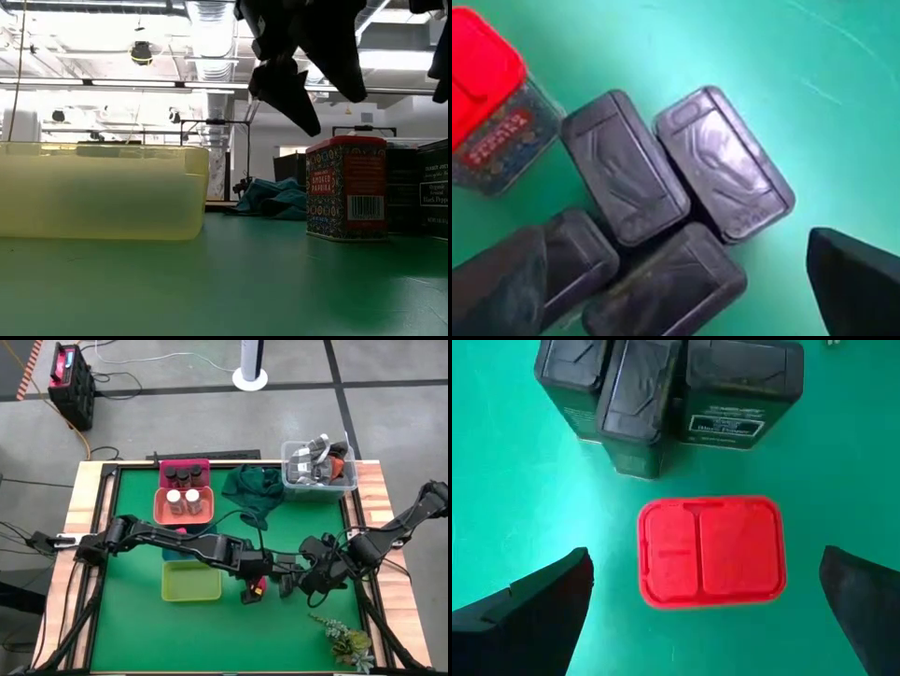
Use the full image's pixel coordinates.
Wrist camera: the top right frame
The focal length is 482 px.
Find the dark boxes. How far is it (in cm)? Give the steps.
Pixel: (659, 219)
Opposite edges: (591, 102), (659, 233)
Apparent size = sqrt((659 - 591)^2 + (233 - 102)^2) = 148 px
Real size ≈ 5.7 cm
Distance = focal length * real size / apparent size = 482 * 5.7 / 148 = 18.6 cm
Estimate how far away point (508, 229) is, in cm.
26.6
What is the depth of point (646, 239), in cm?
17.7
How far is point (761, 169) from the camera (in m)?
0.18
